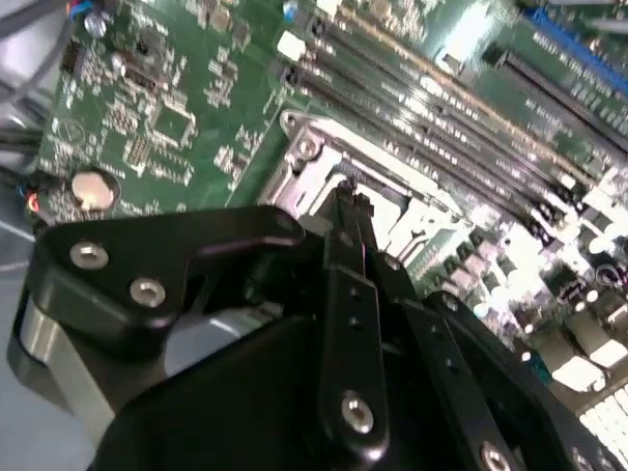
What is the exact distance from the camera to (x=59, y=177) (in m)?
0.201

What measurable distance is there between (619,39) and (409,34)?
0.071 metres

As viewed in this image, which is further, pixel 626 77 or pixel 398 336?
pixel 626 77

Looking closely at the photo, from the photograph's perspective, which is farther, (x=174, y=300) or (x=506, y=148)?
(x=506, y=148)

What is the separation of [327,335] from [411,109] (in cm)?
12.9

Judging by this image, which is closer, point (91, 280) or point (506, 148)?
point (91, 280)

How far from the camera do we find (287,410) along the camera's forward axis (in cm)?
6.7

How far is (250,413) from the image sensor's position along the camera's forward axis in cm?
6.4

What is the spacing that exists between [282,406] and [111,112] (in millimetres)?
168

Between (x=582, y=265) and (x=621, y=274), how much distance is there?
0.063 ft

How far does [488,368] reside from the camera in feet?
0.321

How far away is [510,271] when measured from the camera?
0.695 feet

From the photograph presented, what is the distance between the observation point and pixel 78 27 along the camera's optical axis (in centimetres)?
16.7

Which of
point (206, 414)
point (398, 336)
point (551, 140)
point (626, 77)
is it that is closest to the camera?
point (206, 414)

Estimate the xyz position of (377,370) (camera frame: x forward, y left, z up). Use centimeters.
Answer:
(7.4, -1.2, -2.4)

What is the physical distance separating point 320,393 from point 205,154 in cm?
15.2

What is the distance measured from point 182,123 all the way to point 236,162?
0.029m

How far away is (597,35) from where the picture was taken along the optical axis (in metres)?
0.144

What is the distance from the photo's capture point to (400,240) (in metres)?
0.205

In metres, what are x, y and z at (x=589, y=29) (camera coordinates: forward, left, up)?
(0.143, -0.098, 0.073)

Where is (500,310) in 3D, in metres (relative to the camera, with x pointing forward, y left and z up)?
(0.232, -0.106, -0.043)

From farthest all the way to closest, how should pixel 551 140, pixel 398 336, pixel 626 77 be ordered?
pixel 551 140 > pixel 626 77 > pixel 398 336

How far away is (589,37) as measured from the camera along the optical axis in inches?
5.80
